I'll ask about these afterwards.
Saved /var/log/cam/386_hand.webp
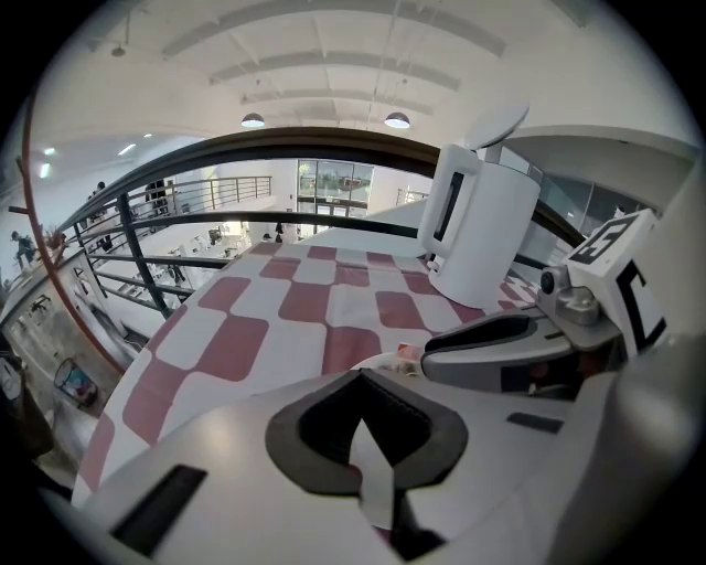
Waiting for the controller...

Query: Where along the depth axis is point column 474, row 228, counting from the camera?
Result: Point column 474, row 228 sits about 22.6 cm away.
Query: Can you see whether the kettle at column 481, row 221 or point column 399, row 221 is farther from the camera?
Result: My answer is point column 399, row 221.
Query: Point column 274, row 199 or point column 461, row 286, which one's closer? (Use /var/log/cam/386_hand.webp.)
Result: Looks like point column 461, row 286.
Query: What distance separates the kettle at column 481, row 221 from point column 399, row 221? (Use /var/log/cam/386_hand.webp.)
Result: I get 181.7 cm.
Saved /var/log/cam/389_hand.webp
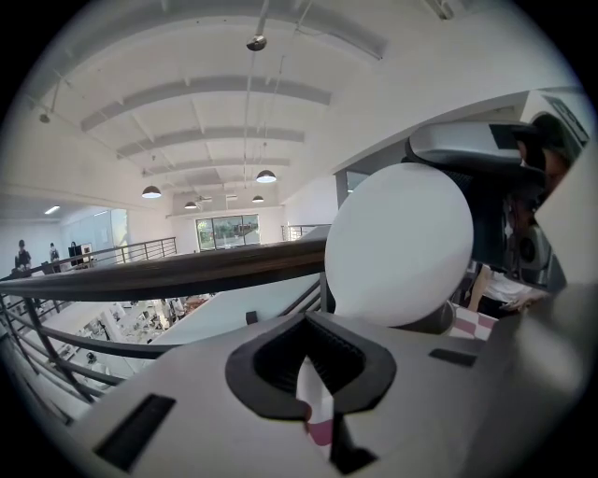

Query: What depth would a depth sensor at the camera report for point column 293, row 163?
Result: Point column 293, row 163 sits about 452.0 cm away.
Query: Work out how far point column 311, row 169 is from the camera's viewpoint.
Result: 350.8 cm, roughly.
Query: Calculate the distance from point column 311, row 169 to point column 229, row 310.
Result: Approximately 361.4 cm.
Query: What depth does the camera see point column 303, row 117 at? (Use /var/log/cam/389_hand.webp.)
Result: Roughly 279.4 cm from the viewpoint.
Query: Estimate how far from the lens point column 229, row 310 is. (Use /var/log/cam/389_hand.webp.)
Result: It's roughly 166.1 cm from the lens.
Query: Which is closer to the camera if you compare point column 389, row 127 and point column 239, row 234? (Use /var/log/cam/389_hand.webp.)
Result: Point column 389, row 127 is closer.
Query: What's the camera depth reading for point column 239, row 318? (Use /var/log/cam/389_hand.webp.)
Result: Somewhere near 171.9 cm.
